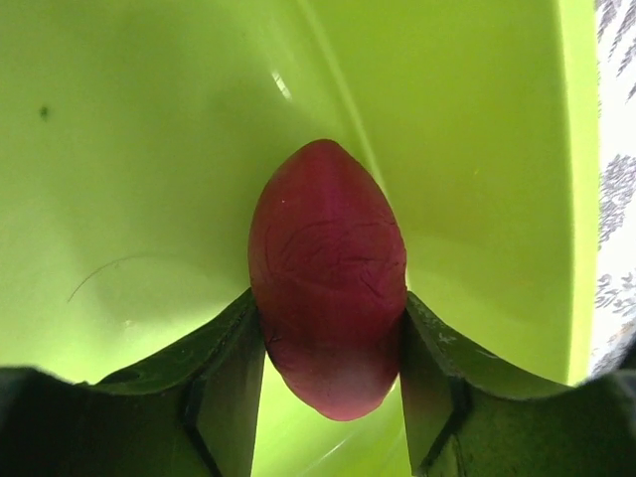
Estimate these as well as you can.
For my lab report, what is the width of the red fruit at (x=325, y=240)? 4.3 centimeters
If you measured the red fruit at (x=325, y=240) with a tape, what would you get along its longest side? 8.4 centimeters
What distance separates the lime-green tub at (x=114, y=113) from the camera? 10.9 centimeters
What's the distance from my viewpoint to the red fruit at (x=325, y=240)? 11.0 centimeters
